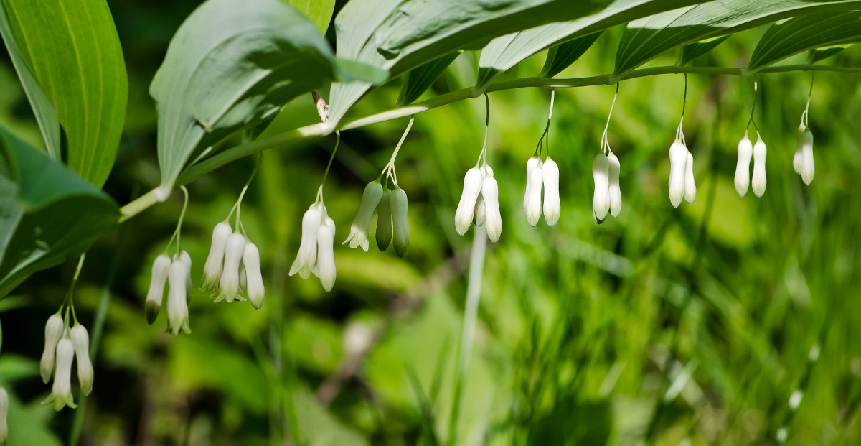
- Looking at this picture, how long is the green flower bud at pixel (400,221) in m? Leave out the unit.
= 0.016
- gripper aperture needed for the white bell-shaped flower at pixel (326,254) in m? Leave out the unit.
= 0.004
- I need the length of the white bell-shaped flower at pixel (326,254). Measure in m. Leave out the unit.
= 0.016
